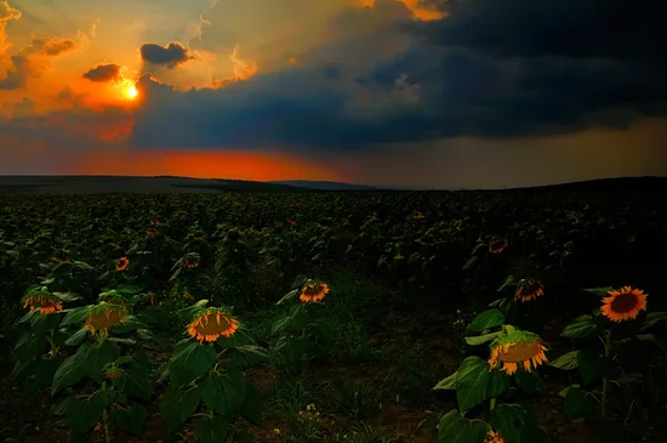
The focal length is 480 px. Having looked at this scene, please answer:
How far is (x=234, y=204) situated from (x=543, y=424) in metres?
20.3

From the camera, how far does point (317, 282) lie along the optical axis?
196 inches

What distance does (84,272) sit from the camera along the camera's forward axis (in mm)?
6645

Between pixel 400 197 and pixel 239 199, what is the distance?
1026cm

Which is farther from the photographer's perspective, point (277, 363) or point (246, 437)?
point (277, 363)

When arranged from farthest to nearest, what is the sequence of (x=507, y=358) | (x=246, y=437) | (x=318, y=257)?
(x=318, y=257), (x=246, y=437), (x=507, y=358)

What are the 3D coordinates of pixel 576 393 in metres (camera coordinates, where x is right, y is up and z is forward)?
(1.67, -1.18, 3.29)

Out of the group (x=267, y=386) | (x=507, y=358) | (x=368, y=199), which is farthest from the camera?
(x=368, y=199)

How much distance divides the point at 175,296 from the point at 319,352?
3623mm

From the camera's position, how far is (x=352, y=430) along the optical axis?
13.0 ft

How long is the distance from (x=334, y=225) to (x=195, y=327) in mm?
10247

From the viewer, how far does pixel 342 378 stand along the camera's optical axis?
492 centimetres

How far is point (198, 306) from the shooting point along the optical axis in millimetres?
3568

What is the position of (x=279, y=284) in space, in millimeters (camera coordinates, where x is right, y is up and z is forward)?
(-1001, -1169, 8840)

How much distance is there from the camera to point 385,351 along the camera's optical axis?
18.3ft

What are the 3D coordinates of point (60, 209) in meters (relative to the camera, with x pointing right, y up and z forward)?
(-13.35, 0.58, 23.28)

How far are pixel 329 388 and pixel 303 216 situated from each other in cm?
1270

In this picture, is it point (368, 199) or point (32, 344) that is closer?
point (32, 344)

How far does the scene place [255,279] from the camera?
8.90m

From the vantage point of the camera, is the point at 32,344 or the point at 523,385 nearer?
the point at 523,385

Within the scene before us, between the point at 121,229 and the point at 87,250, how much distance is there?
3282 millimetres

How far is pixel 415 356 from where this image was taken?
17.7 feet

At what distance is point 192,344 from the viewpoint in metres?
3.26
